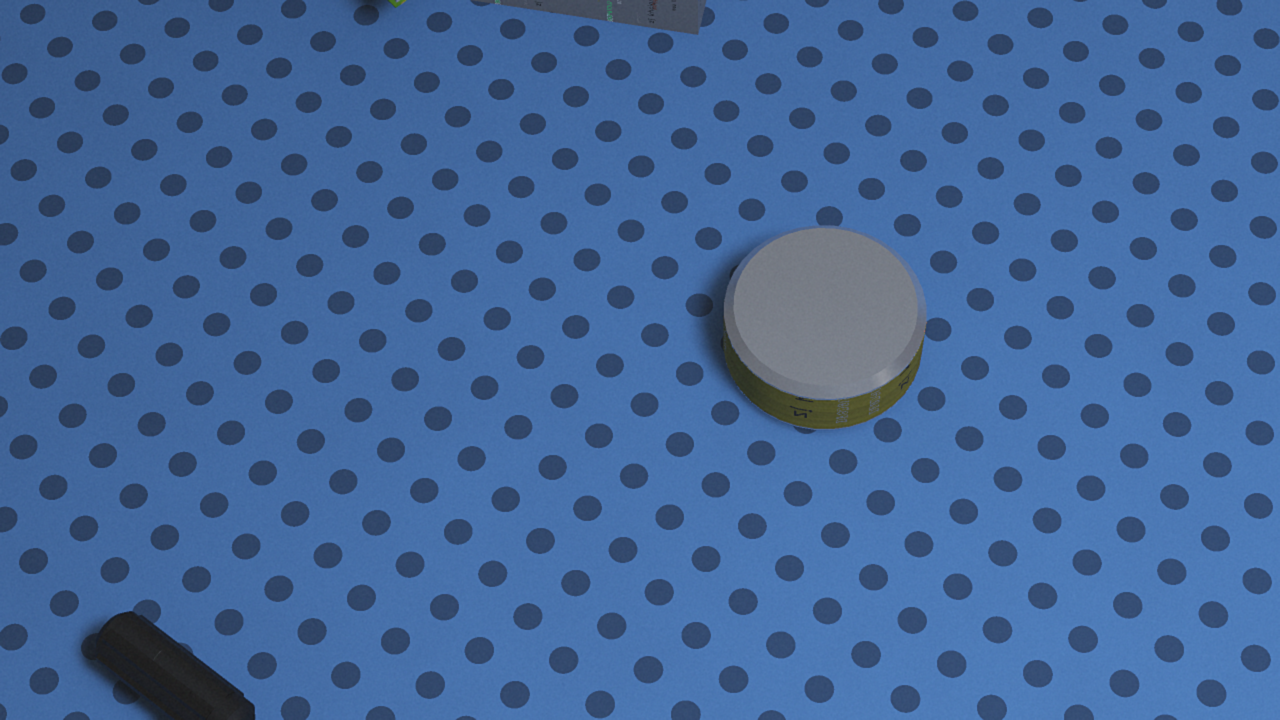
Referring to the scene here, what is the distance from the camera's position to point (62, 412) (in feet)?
3.718

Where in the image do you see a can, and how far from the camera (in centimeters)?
[824,327], 110.6 centimeters

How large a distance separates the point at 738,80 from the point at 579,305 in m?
0.139

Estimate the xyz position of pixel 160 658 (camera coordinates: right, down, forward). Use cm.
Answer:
(-18.9, 11.8, 104.9)

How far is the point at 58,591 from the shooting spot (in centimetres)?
109.1

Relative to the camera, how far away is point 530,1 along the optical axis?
1.229 metres

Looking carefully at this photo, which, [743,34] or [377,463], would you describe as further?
[743,34]

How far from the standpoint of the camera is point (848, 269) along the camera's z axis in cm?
112.0

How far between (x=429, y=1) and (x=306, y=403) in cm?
21.8

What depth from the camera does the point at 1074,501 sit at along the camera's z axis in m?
1.103

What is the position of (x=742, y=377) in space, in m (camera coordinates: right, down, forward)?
(0.043, 0.007, 1.115)

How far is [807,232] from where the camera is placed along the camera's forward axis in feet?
3.707

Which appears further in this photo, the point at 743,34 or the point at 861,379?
the point at 743,34

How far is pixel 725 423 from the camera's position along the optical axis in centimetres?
112.4

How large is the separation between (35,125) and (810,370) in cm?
37.9

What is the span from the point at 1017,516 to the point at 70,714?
0.393 meters

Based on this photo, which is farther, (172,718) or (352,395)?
(352,395)

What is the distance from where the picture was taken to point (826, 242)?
1.127 m
